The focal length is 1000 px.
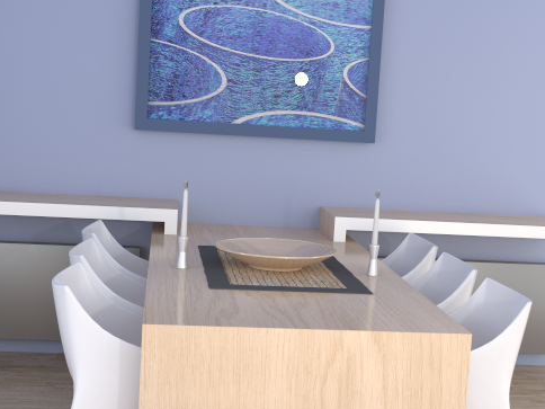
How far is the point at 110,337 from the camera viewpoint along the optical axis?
310cm

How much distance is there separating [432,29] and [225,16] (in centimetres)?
111

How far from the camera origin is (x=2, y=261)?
5.11m

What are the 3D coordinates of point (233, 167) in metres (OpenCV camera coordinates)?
(-0.20, -0.20, 5.26)

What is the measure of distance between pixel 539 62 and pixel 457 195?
84 cm

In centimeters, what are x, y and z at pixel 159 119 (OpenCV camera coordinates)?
(-58, -43, 513)

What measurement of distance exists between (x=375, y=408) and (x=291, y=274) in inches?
37.7

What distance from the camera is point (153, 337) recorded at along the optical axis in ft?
9.67

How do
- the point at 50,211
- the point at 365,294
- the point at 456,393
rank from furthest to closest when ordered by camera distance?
the point at 50,211 → the point at 365,294 → the point at 456,393

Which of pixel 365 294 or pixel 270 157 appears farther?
pixel 270 157

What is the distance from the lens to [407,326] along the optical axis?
3.11 metres

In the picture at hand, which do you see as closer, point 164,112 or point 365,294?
point 365,294

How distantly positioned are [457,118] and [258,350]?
2.74 meters

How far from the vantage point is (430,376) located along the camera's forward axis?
3051 millimetres

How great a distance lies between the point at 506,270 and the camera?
5402mm

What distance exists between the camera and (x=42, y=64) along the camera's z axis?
5102 millimetres

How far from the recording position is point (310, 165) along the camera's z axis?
209 inches

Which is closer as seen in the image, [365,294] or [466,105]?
[365,294]

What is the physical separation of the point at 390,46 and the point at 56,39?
1.72 meters

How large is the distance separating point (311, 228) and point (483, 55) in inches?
51.5

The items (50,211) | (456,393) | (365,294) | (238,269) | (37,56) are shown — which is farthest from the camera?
(37,56)

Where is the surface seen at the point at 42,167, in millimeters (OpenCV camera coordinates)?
(-1179, -190, 5161)

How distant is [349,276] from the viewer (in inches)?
154
